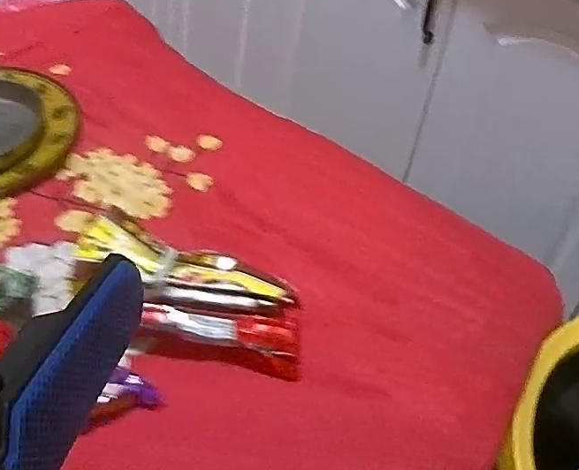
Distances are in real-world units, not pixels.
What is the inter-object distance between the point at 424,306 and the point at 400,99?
658 millimetres

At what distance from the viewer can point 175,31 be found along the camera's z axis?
4.430 feet

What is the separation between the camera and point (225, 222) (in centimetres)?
36.8

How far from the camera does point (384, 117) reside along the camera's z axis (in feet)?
3.161

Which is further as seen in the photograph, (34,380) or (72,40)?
(72,40)

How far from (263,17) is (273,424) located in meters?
0.991

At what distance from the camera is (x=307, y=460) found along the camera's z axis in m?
0.251

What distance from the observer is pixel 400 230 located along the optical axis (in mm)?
386

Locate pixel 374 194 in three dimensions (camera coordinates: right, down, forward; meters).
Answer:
(0.065, -0.030, 0.412)

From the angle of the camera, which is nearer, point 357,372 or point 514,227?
point 357,372

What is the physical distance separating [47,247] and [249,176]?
16.0 cm

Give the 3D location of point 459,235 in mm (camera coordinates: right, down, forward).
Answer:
(125, 3, 392)

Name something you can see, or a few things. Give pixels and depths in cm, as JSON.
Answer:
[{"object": "red cloth", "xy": [323, 435], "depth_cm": 26.2}]

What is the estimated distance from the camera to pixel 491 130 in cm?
81.3

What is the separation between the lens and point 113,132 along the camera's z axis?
1.378 ft

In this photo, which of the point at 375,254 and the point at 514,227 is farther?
the point at 514,227

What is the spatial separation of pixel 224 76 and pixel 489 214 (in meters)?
0.720

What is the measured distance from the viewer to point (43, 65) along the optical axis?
476 millimetres
